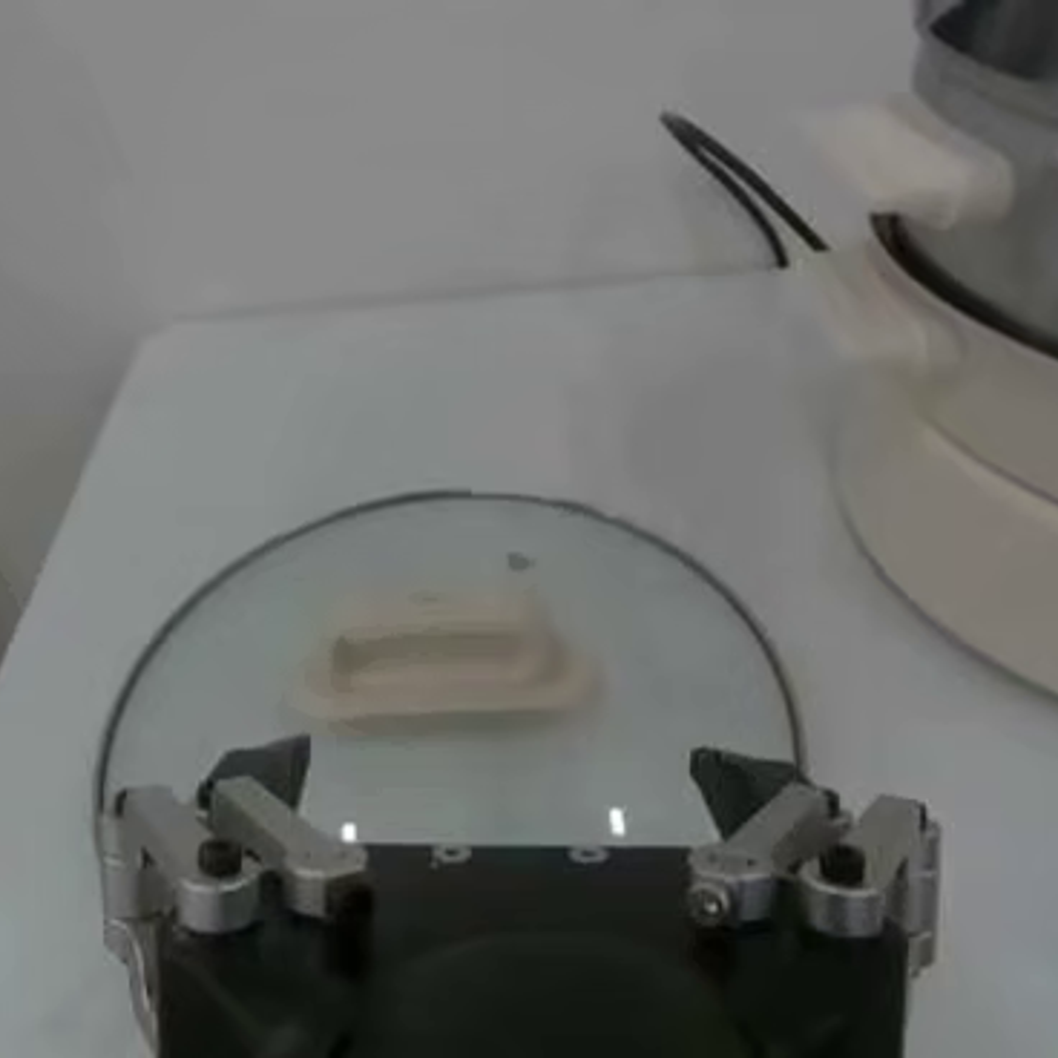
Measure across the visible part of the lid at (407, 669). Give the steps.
Real size ≈ 27.4 cm
Edge pixels: (139, 669), (774, 669)
Apparent size = 774 − 139 = 635 px
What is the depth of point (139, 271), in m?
0.630
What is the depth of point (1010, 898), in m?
0.322
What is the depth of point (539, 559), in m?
0.455
